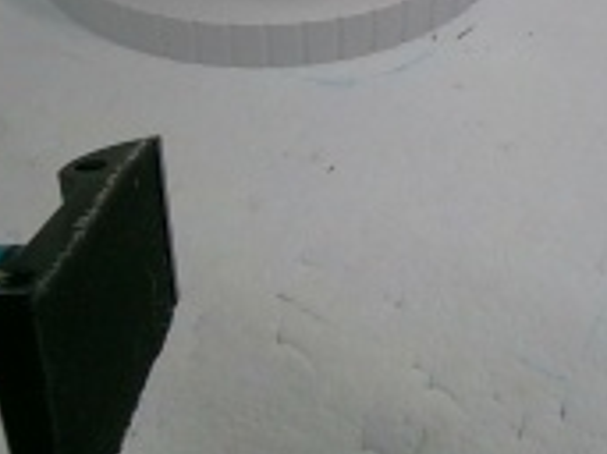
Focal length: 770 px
Please tell me the depth of pixel (466, 406) as seen from the camera.
1) 10.7 cm
2) 7.4 cm
3) 15.5 cm
Answer: 3
which of pixel (470, 12) and pixel (555, 438) does the camera see from farther away
1) pixel (470, 12)
2) pixel (555, 438)
Answer: 1
From where the camera stands, is pixel (214, 242) or pixel (324, 93) closer?
1) pixel (324, 93)
2) pixel (214, 242)
Answer: 2
